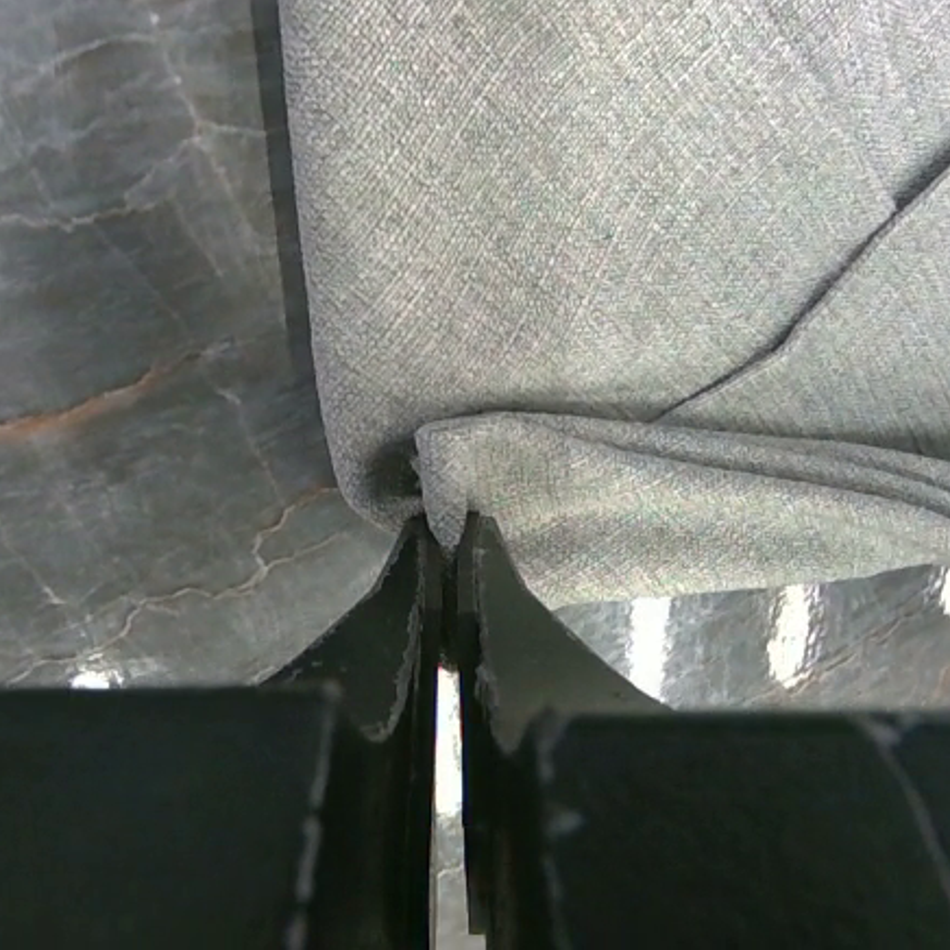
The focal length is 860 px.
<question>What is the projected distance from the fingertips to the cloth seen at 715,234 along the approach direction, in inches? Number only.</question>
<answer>1.8</answer>
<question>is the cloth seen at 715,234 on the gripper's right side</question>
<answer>yes</answer>
